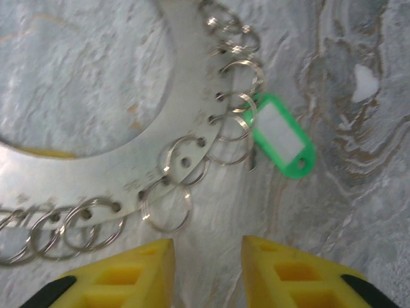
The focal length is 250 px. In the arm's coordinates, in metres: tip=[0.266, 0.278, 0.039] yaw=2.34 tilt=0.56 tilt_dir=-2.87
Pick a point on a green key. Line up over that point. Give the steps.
Green key: pixel (281, 143)
Where the gripper would land: (194, 234)
Gap right in the image ≈ 0.045 m
Gap up in the image ≈ 0.042 m
Image right, in the arm's axes = (cos(yaw), sin(yaw)) = (cos(2.34), sin(2.34)) = (-0.696, 0.718)
Image up, in the arm's axes = (-sin(yaw), cos(yaw)) = (-0.718, -0.696)
Move = gap right × image right + gap up × image up = 0.045 × (-0.696, 0.718) + 0.042 × (-0.718, -0.696) = (-0.061, 0.003) m
Goal = tip + move = (0.266, 0.278) + (-0.061, 0.003) = (0.205, 0.281) m
Length of the move = √((-0.061)² + 0.003²) = 0.061 m
Lined up to begin with (within 0.02 m)? 0.061 ≥ 0.02, so no
